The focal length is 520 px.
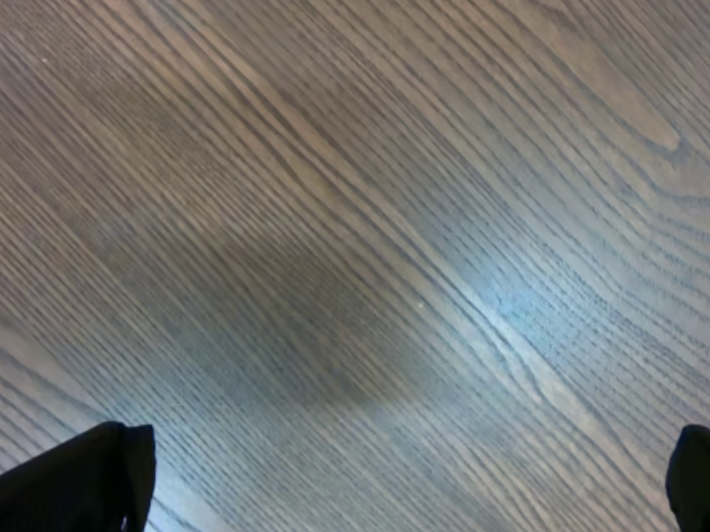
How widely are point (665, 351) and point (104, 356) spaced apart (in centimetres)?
26.7

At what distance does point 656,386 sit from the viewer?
0.800 ft

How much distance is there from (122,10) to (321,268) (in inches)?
5.84

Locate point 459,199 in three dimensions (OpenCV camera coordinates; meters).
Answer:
(0.049, -0.031, 0.244)

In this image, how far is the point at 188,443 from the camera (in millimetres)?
247

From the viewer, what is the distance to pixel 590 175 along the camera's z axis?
24.3cm

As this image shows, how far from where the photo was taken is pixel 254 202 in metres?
0.24

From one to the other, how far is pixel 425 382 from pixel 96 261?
161 mm

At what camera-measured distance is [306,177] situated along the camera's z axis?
0.802 ft

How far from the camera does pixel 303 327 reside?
24.5 centimetres

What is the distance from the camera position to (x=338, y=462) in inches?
9.69

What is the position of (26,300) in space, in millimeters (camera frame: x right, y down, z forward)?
(-149, 16, 247)

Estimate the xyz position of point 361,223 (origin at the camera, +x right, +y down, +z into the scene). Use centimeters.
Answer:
(0.3, -2.0, 24.4)

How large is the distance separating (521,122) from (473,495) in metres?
0.18

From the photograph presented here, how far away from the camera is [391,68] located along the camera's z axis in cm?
24.3

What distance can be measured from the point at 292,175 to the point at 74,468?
18.1cm

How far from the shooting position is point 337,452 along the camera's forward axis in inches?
9.69

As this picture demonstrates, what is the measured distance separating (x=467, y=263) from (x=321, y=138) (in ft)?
0.29
